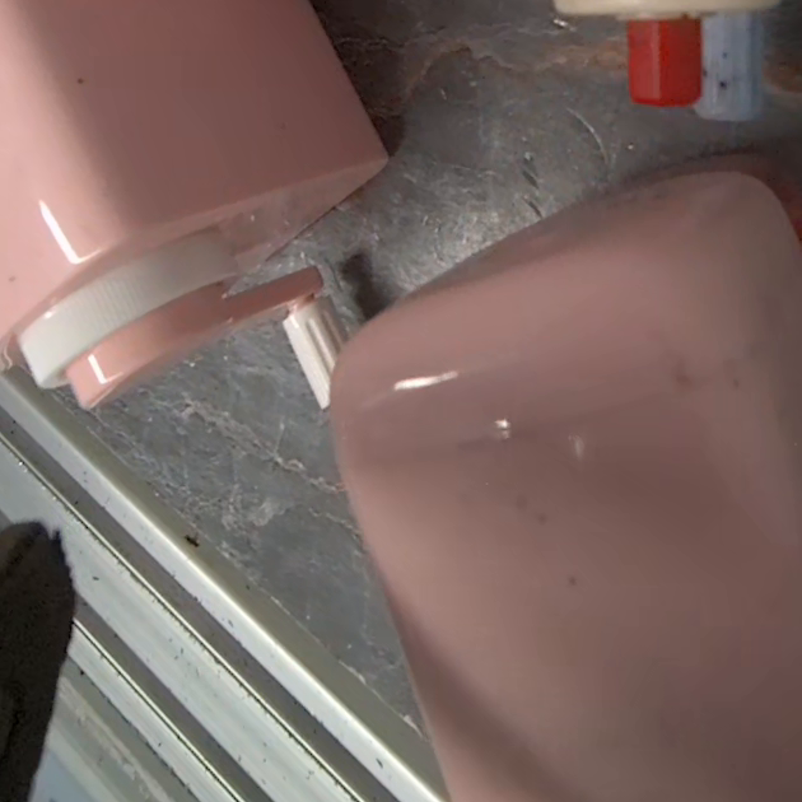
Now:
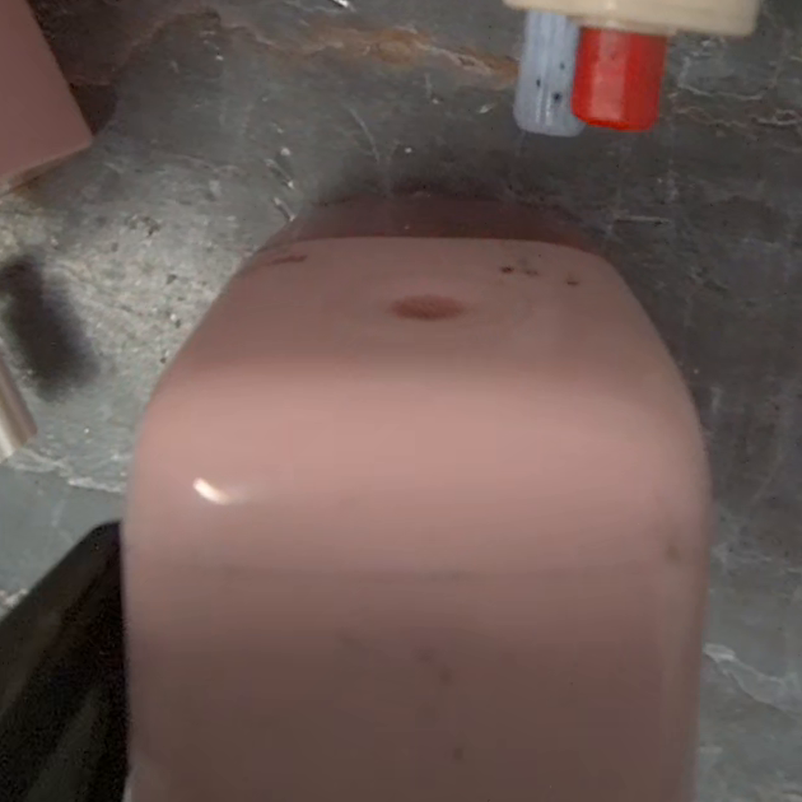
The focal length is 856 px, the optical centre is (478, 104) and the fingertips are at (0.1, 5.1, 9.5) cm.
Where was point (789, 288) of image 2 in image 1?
out of view
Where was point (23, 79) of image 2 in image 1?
[327, 113]
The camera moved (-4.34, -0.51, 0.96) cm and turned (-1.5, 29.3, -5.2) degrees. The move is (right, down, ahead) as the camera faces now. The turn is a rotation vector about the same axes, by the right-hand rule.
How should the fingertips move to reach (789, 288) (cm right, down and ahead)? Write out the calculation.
Match in image 1: out of view, so can't triangulate
Depth by eye ≈ 15.3 cm
Right of the camera ≈ 5.6 cm
Down from the camera ≈ 3.1 cm
Offset = (right, down, depth) − fingertips = (5.6, 3.1, 15.3) − (0.1, 5.1, 9.5) = (5.5, -2.0, 5.8) cm
Would closing now pinch that exact spot? no
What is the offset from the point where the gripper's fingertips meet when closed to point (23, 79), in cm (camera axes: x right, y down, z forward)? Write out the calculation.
Match in image 1: (327, 113)
Lens distortion: small
Without the rotation = (327, 113) rotated by (1.5, -29.3, 5.2) degrees = (-221, 48)
Disparity in x = -221 − 23 = -244 px
Pixels from centre = -221 − 478 = -699 px
Depth = (focal length × move right − pixels from centre × move ahead) ÷ disparity = (856 × (-4.34) − (-699) × 0.96) ÷ (-244) = (-3715.04 − (-671.04)) ÷ (-244) = -3044 ÷ (-244) = 12.5 cm
Right of the camera = (x − centre x) × depth ÷ focal length = (23 − 478) × 12.5 ÷ 856 = -6.6 cm
Down from the camera = (y − centre y) × depth ÷ focal length = (79 − 104) × 12.5 ÷ 856 = -0.4 cm
Offset = (right, down, depth) − fingertips = (-6.6, -0.4, 12.5) − (0.1, 5.1, 9.5) = (-6.7, -5.5, 3.0) cm
Would closing now pinch that exact spot? no
